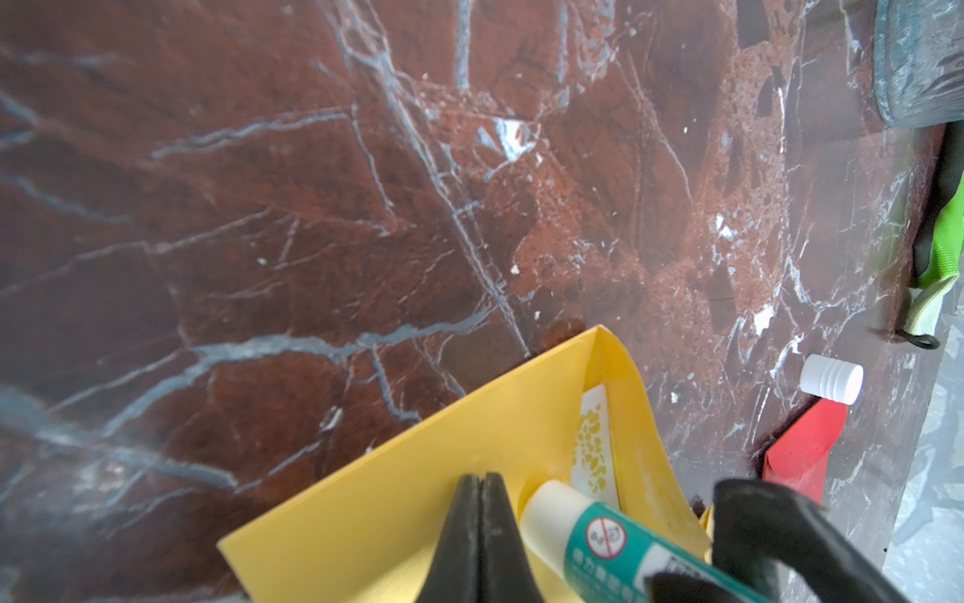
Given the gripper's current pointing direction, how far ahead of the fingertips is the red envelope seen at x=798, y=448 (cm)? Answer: Estimated 8.8 centimeters.
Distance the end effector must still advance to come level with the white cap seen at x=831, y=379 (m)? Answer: 0.098 meters from the fingertips.
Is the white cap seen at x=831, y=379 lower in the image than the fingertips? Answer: No.
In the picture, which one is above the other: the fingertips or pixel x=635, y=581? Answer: The fingertips appear above pixel x=635, y=581 in the picture.
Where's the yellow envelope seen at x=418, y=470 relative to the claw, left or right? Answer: left
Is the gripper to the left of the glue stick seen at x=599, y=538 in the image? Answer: Yes.
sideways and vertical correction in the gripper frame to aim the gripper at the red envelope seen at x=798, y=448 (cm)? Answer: It's 20.2 centimeters to the right and 8.7 centimeters down in the gripper's frame.
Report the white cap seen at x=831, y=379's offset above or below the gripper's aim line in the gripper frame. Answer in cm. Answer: The TCP, moving up or down in the gripper frame to center on the white cap seen at x=831, y=379, needs to go 4.3 centimeters down.
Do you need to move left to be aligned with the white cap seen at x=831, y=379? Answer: No.
